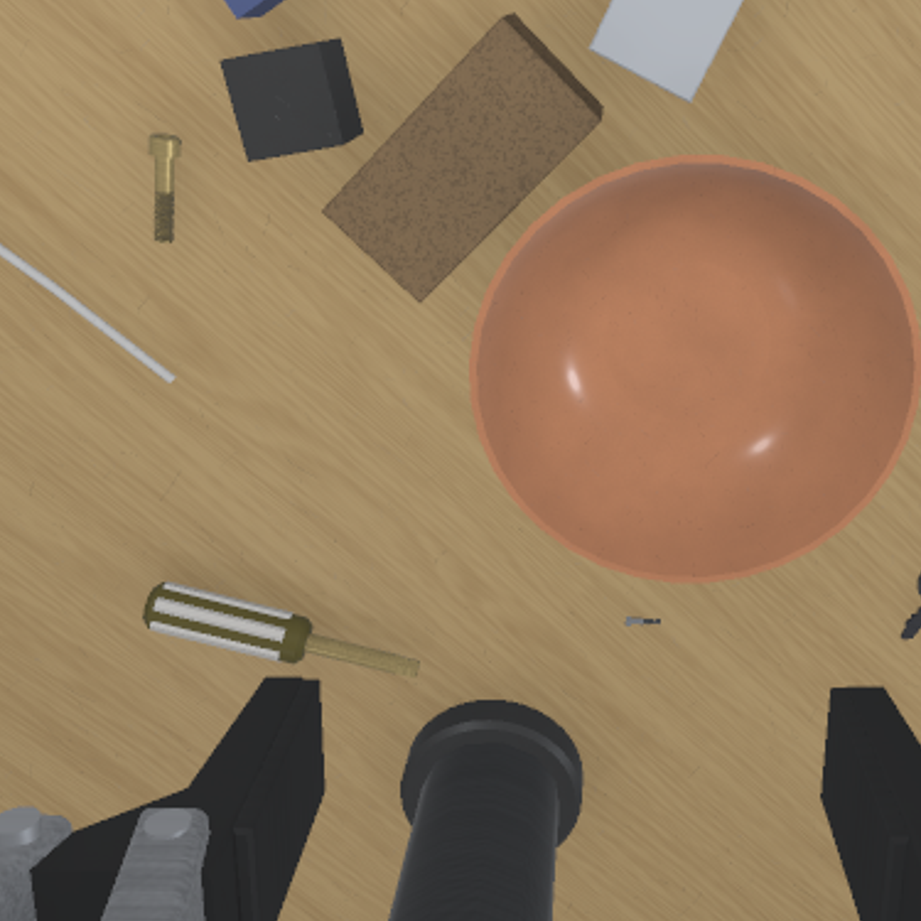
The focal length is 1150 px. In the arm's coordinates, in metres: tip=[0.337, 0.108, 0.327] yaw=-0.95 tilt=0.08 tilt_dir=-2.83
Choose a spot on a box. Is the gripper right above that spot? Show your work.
Box: at (465, 158)
Spot straight below the gripper: (607, 229)
Gap right in the picture ~ -0.053 m
Gap up in the picture ~ 0.031 m
Picture right, in the arm's axes = (cos(yaw), sin(yaw)) = (cos(-0.95), sin(-0.95)) = (0.582, -0.813)
Picture up, in the arm's axes = (-sin(yaw), cos(yaw)) = (0.813, 0.582)
Move = gap right * picture right + gap up * picture up = -0.053 * (0.582, -0.813) + 0.031 * (0.813, 0.582) = (-0.006, 0.061) m
Target = tip + move = (0.337, 0.108) + (-0.006, 0.061) = (0.331, 0.169) m
Length of the move = sqrt((-0.006)**2 + 0.061**2) = 0.061 m
Lined up (within 0.02 m)? 0.061 >= 0.02, so no
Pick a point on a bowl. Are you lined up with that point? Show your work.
Bowl: at (696, 369)
Spot straight below the gripper: (607, 229)
Gap right in the picture ~ 0.040 m
Gap up in the picture ~ -0.064 m
Picture right, in the arm's axes = (cos(yaw), sin(yaw)) = (cos(-0.95), sin(-0.95)) = (0.582, -0.813)
Picture up, in the arm's axes = (-sin(yaw), cos(yaw)) = (0.813, 0.582)
Move = gap right * picture right + gap up * picture up = 0.040 * (0.582, -0.813) + (-0.064) * (0.813, 0.582) = (-0.029, -0.070) m
Target = tip + move = (0.337, 0.108) + (-0.029, -0.070) = (0.308, 0.038) m
Length of the move = sqrt((-0.029)**2 + (-0.070)**2) = 0.076 m
Lined up (within 0.02 m)? 0.076 >= 0.02, so no
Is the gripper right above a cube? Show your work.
Cube: at (293, 99)
Spot straight below the gripper: (607, 229)
Gap right in the picture ~ -0.119 m
Gap up in the picture ~ 0.049 m
Picture right, in the arm's axes = (cos(yaw), sin(yaw)) = (cos(-0.95), sin(-0.95)) = (0.582, -0.813)
Picture up, in the arm's axes = (-sin(yaw), cos(yaw)) = (0.813, 0.582)
Move = gap right * picture right + gap up * picture up = -0.119 * (0.582, -0.813) + 0.049 * (0.813, 0.582) = (-0.029, 0.125) m
Target = tip + move = (0.337, 0.108) + (-0.029, 0.125) = (0.308, 0.233) m
Length of the move = sqrt((-0.029)**2 + 0.125**2) = 0.128 m
Lined up (within 0.02 m)? 0.128 >= 0.02, so no
